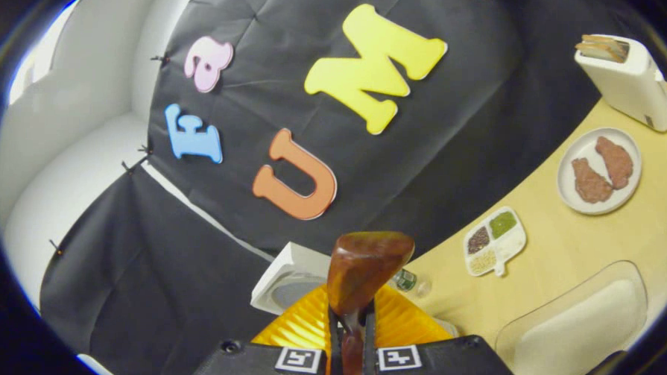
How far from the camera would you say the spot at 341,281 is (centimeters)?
Estimated at 8.9 cm.
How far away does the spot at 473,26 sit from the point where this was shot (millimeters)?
Close to 398 mm.
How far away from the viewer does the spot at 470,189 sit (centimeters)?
About 62.9 cm.
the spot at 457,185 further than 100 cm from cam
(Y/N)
N.
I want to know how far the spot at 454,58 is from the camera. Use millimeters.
Roughly 478 mm.
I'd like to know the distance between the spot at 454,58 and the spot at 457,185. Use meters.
Approximately 0.413 m.
